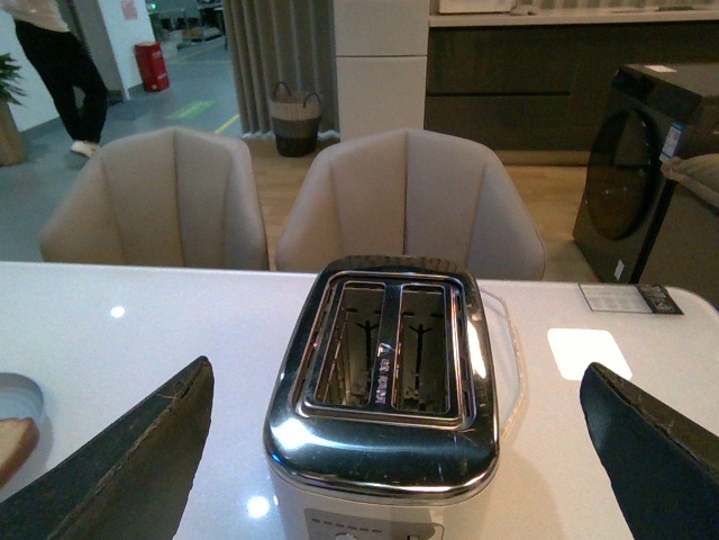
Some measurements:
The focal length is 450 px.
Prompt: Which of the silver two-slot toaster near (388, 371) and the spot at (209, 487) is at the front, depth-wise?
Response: the silver two-slot toaster near (388, 371)

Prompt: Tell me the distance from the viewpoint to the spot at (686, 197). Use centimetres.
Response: about 141.8 cm

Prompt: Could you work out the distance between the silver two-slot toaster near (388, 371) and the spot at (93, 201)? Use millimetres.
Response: about 867 mm

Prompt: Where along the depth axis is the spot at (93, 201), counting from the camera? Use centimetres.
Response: about 92.9 cm

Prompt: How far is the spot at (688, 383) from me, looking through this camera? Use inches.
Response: about 21.8 in

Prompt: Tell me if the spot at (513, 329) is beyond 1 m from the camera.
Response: no

